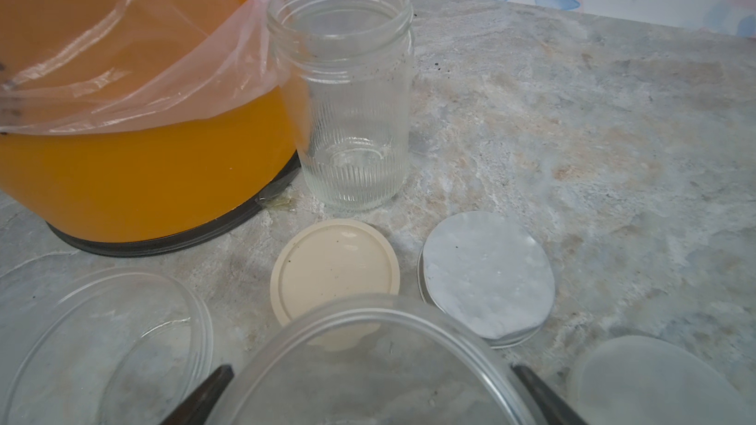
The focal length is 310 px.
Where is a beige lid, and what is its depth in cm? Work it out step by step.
Location: (335, 270)
Endpoints: (270, 282), (392, 249)
Size in the image = sqrt((392 - 270)**2 + (282 - 249)**2) = 126 px
True size ~ 7.9 cm
Depth = focal length * true size / size in the image = 310 * 7.9 / 126 = 19.4 cm
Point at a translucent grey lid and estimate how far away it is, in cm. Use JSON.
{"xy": [651, 399], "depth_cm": 16.3}
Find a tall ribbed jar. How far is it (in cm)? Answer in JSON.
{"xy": [356, 122], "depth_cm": 17.2}
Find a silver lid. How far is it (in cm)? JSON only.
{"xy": [487, 275], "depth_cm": 19.7}
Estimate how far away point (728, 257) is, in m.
0.209
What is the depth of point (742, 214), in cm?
22.7
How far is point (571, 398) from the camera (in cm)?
16.6
